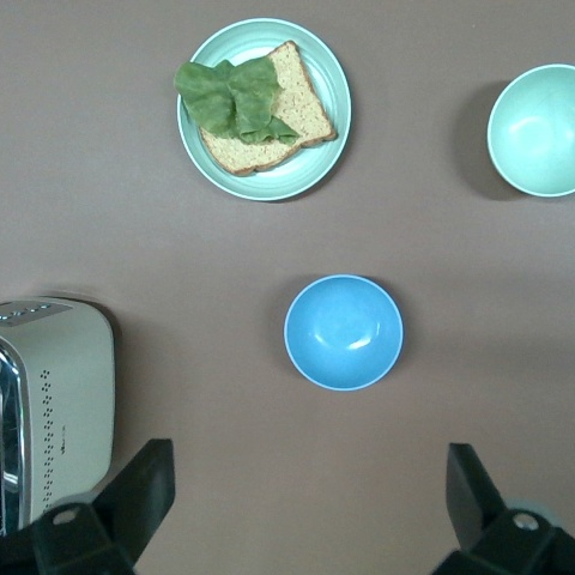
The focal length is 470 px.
forward TCP travel left to the toaster (inches) ... 10.8
TCP approach offset of the blue bowl @ (343, 328) (inches) ... 16.3
sideways alignment to the blue bowl @ (343, 328) (inches) ... 0.5 to the right
the toaster left/right of gripper ... left
